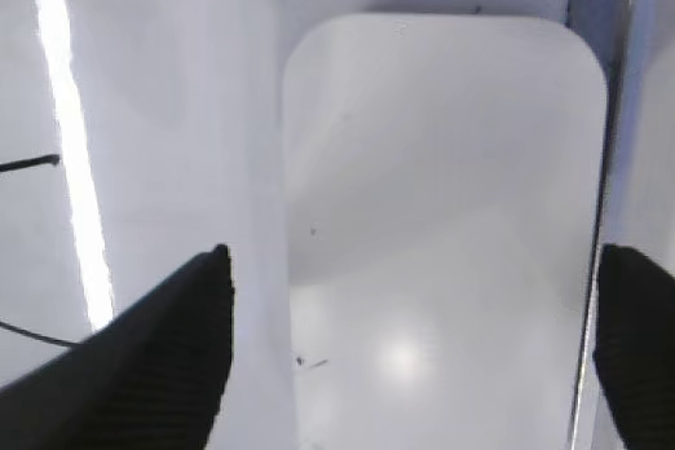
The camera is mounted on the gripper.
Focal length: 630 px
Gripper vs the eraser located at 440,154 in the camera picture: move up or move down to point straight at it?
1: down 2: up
2
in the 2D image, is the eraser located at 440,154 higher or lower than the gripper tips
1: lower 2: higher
2
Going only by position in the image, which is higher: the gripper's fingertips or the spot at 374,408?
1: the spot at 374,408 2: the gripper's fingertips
2
